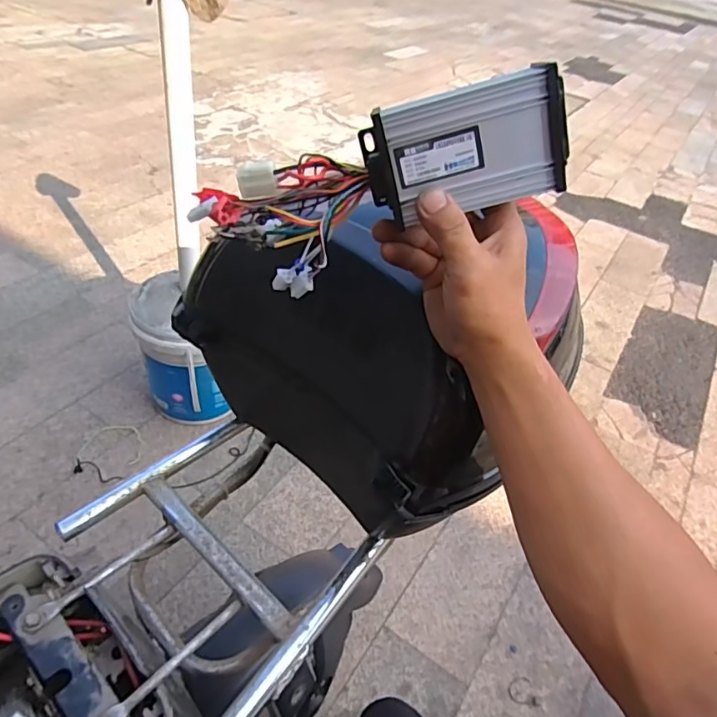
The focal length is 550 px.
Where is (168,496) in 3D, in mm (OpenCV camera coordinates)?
(-195, 142, 562)

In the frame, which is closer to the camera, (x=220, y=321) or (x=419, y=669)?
(x=220, y=321)

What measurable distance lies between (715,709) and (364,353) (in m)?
0.29

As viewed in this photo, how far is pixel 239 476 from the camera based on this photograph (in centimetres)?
67.0

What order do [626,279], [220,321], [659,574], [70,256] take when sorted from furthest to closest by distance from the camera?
[626,279], [70,256], [220,321], [659,574]

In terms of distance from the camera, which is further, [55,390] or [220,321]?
[55,390]

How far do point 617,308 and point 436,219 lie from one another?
1977 mm

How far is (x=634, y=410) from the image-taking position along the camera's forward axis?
167.4cm

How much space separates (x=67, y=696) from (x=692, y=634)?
44.8 centimetres

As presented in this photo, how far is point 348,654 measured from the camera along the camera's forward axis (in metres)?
1.08

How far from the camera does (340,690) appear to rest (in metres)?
1.02

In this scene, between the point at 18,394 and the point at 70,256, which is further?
the point at 70,256

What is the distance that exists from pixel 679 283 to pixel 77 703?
242.3 cm

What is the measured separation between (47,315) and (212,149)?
4.383ft

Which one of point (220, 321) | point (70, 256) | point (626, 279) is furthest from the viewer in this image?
point (626, 279)

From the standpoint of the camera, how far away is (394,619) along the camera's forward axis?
1147 mm

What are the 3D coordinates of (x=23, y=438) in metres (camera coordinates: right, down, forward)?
(-0.850, 0.204, 1.391)

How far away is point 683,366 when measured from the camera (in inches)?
73.12

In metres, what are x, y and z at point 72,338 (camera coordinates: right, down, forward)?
(-0.872, -0.060, 1.672)

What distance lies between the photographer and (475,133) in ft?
1.06

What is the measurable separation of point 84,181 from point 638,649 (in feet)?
8.54

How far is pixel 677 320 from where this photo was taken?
6.708 feet

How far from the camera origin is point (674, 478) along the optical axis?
1.50 m
